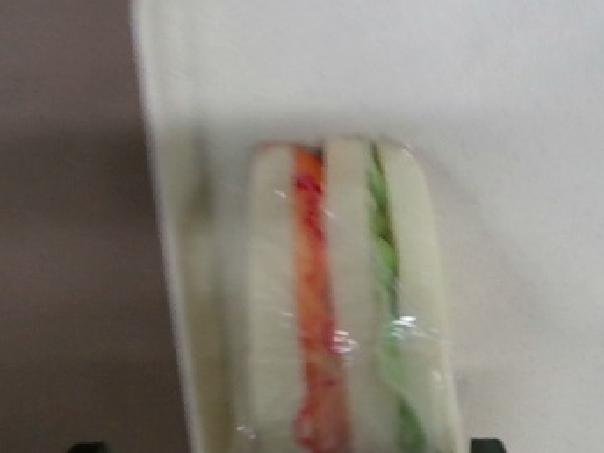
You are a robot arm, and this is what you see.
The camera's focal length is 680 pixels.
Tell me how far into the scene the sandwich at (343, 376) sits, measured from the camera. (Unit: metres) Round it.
The depth is 0.16 m.
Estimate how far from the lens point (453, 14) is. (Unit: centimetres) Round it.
19 cm, roughly.
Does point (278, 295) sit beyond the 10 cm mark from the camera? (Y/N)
Y
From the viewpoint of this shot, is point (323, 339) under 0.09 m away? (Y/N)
N
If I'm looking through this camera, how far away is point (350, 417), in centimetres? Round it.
Roughly 15 cm.
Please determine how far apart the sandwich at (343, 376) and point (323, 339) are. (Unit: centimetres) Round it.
It comes to 1 cm.
